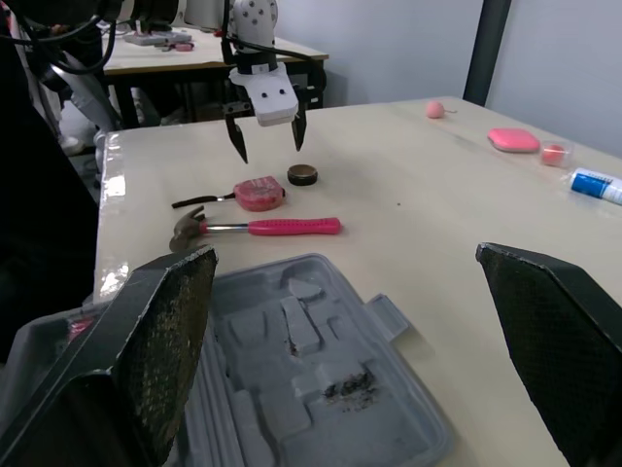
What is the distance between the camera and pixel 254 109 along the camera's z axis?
1.305 feet

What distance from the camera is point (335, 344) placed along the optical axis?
0.28m

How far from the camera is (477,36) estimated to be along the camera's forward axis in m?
0.85

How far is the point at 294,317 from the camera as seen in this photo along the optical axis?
295mm

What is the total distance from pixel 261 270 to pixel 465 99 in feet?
2.63

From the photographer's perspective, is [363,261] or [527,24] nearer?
[363,261]

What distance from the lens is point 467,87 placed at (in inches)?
35.26

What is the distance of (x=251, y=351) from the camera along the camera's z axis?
27.5cm

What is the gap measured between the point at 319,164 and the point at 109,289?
0.33 m

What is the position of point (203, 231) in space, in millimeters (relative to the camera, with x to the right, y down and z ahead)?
(-117, -6, 407)

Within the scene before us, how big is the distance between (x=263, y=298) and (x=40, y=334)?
170mm

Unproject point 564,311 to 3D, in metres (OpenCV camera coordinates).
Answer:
(0.046, 0.013, 0.068)

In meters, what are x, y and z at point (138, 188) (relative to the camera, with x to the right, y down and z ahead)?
(-0.234, -0.065, 0.508)

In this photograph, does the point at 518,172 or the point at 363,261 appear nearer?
the point at 363,261

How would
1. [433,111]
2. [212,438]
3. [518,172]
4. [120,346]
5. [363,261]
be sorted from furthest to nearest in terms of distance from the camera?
[433,111] > [518,172] > [363,261] > [212,438] > [120,346]

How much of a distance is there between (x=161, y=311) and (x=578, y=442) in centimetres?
7.6

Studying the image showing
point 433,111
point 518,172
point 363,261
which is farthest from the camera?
point 433,111

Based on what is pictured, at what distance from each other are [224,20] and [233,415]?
366 millimetres

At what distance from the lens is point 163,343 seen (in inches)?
2.66

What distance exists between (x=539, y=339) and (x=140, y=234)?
1.360ft

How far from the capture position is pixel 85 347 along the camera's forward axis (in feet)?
0.19

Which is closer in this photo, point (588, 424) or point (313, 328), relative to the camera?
point (588, 424)

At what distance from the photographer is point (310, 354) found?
0.27 meters
